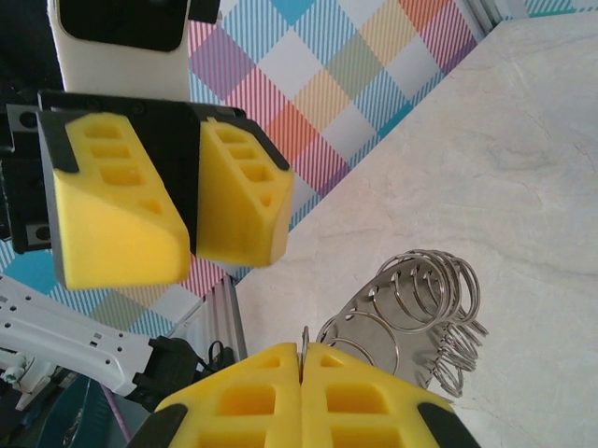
Q: camera-to-pixel column 229, row 331 minus camera-to-pixel column 462, row 257?
1. 2 in 2. 19 in 3. 5 in 4. 10 in
A: 4
Q: Could you estimate how far pixel column 57, row 383 is from the camera?
1. 11 in 2. 94 in 3. 23 in 4. 47 in
A: 4
Q: From where the camera stands, is pixel column 179, row 264 or pixel column 165, row 38 closer?
1. pixel column 179, row 264 2. pixel column 165, row 38
A: 1
Q: Work out how far pixel column 351, row 213 is from the camera's viewpoint.
1. 24 in 2. 53 in
A: 1
Q: Tell me the distance between pixel column 158, row 416 and pixel column 57, row 383.
1. 27 in 2. 56 in
A: 2
Q: In this photo, does pixel column 158, row 416 lie less than 4 in from the point the shot was taken from?
1. No 2. Yes
A: 2
Q: If you measured straight from pixel column 179, row 264 to pixel column 351, row 213 with a ruler, what would you get?
1. 72 in 2. 21 in 3. 39 in
A: 2
